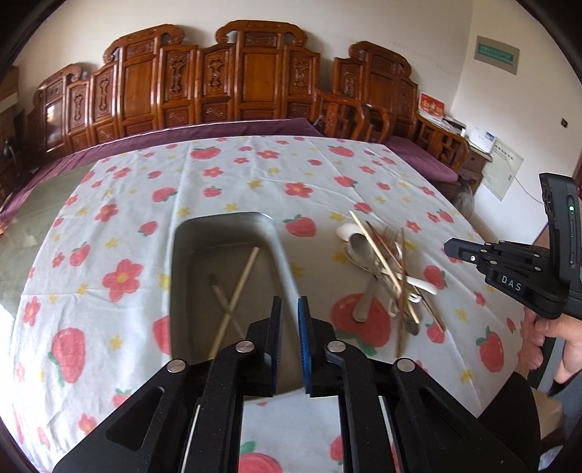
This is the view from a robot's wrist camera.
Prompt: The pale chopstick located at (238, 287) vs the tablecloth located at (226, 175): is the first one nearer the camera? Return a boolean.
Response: true

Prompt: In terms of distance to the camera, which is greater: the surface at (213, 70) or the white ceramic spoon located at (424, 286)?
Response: surface at (213, 70)

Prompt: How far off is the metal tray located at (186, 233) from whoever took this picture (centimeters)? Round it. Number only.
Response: 25

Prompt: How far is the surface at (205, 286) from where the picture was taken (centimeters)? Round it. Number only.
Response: 26

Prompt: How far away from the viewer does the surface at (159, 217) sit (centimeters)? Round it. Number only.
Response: 33

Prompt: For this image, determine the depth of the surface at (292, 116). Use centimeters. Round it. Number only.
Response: 116

